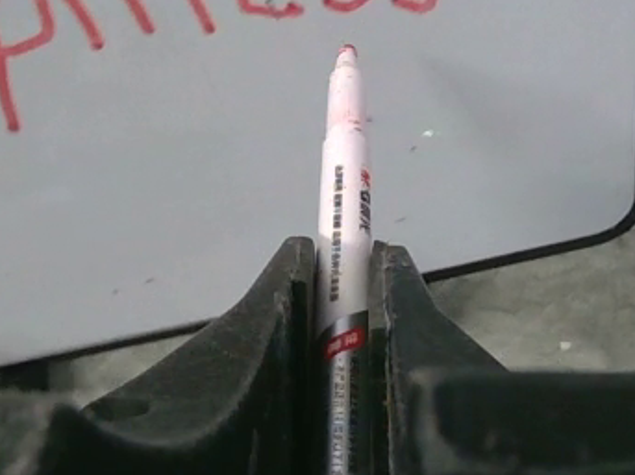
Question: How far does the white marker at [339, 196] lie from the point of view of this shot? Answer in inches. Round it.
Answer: Approx. 6 in

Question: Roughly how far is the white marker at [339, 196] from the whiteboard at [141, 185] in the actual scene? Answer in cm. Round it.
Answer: Approx. 13 cm

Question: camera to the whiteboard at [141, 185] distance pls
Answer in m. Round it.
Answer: Approx. 0.26 m

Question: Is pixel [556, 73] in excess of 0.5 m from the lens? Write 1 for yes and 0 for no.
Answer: 0

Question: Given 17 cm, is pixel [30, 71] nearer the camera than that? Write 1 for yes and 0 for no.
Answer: 0

